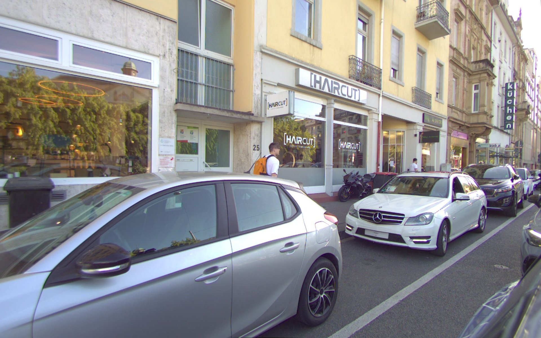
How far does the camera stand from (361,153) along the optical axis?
39.7 feet

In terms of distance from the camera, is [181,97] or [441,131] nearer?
[181,97]

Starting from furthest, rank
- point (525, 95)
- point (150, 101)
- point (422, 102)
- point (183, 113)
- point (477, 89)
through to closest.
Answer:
point (525, 95), point (477, 89), point (422, 102), point (183, 113), point (150, 101)

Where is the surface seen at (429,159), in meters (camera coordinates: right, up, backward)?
(10.49, 0.41, -18.02)

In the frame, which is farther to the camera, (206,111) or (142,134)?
(142,134)

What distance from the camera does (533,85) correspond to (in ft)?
146

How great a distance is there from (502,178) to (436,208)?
21.7 ft

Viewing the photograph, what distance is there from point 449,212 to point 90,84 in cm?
747

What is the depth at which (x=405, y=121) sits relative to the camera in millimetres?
15354

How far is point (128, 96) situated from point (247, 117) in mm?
3600

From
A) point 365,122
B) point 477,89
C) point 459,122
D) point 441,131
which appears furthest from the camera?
point 477,89

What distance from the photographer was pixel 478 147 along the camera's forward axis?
23682mm

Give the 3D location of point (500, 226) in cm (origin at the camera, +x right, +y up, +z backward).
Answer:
(597, -149, -714)

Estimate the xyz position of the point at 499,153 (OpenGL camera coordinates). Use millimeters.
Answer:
(22259, 1131, -26790)

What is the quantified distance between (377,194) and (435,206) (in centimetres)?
128

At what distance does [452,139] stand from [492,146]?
11.8 meters

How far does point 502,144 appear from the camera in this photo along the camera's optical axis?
25461 mm

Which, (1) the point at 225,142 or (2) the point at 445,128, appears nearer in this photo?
(1) the point at 225,142

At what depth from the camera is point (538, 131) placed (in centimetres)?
5059

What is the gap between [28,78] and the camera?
7.70 meters

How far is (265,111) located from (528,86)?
4910cm

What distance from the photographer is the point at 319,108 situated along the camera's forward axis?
994 cm

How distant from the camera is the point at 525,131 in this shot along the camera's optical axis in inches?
1572
